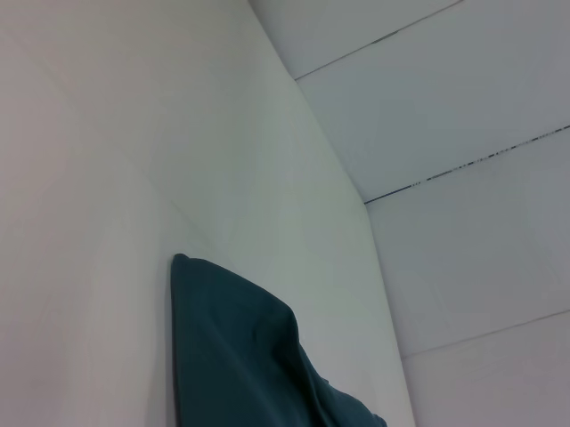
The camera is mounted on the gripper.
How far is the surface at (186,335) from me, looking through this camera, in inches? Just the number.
13.4
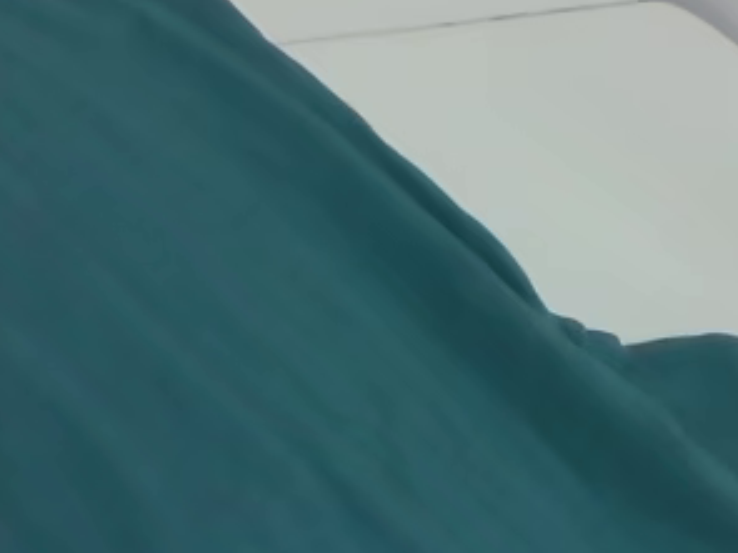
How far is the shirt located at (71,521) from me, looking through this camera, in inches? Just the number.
13.3
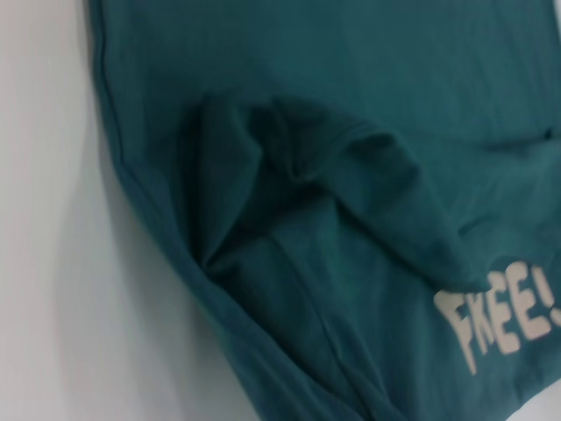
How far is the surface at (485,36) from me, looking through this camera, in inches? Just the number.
17.1
